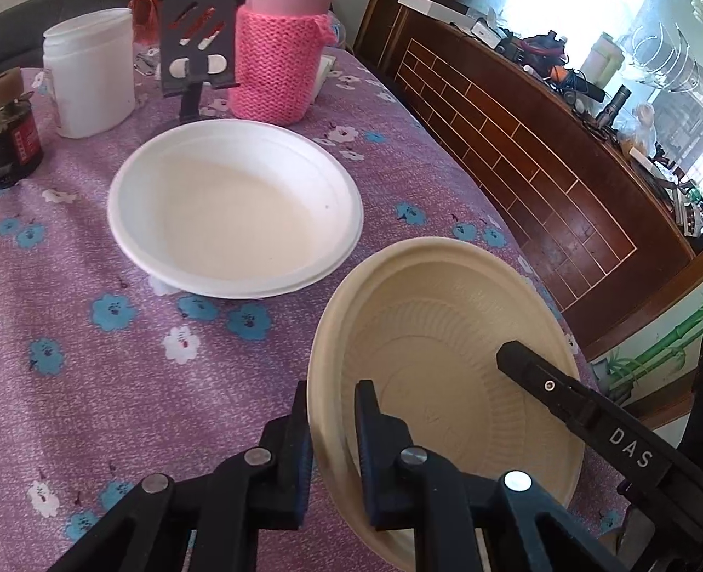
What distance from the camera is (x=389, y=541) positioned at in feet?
0.25

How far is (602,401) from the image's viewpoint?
9.3 centimetres

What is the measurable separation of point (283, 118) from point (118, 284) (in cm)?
19.6

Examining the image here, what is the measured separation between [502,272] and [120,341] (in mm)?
195

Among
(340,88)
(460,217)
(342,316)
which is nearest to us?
(342,316)

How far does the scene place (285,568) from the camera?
105mm

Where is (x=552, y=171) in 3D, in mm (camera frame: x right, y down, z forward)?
(475, -273, 660)

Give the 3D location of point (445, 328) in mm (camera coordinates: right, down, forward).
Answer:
(49, 22, 170)

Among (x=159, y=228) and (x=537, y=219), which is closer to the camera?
(x=159, y=228)

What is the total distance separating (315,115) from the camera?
0.968ft

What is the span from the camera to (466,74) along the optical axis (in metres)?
0.78

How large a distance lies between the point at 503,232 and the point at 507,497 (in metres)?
0.24

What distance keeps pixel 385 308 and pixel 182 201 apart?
13.3 cm

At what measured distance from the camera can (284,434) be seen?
0.09 metres

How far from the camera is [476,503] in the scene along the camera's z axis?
6.4 centimetres

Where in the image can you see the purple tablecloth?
[34, 370]

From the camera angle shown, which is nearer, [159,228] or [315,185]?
[159,228]

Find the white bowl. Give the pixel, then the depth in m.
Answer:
(234, 207), 0.195 m

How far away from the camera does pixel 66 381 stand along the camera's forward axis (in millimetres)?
115
